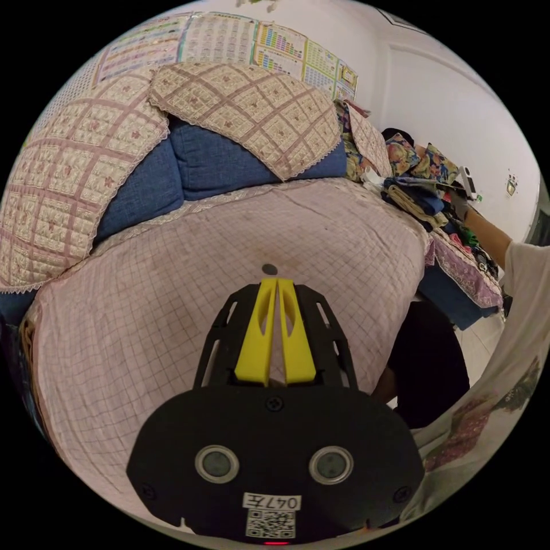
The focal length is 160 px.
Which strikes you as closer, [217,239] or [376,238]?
[217,239]

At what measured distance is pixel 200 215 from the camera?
1.543 feet

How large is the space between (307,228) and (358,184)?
1034 mm

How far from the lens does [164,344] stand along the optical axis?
21.1 cm

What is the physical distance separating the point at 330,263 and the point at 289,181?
64.5cm

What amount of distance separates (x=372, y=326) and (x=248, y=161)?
720mm

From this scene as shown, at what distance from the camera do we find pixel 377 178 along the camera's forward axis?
3.562 ft

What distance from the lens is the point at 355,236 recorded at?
0.48 meters

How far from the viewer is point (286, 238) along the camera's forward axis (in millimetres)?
427

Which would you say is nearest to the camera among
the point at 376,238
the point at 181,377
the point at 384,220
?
the point at 181,377

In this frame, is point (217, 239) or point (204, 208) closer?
point (217, 239)

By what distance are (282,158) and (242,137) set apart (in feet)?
0.73

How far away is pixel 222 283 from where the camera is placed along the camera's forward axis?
0.999 ft

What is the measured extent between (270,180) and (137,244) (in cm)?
63.6

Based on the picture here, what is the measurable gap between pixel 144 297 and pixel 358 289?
1.492 ft

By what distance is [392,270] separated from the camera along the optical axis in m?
0.40

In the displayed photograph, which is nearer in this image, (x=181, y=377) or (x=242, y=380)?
(x=242, y=380)

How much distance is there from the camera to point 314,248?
0.41 m

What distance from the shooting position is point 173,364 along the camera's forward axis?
0.19 metres

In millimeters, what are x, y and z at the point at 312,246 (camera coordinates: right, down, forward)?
(96, -88, 416)

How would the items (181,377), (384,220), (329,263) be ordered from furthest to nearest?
1. (384,220)
2. (329,263)
3. (181,377)

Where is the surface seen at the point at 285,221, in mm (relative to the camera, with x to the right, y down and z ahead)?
(29, -182, 487)

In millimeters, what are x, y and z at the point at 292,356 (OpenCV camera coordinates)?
(7, 35, 69)
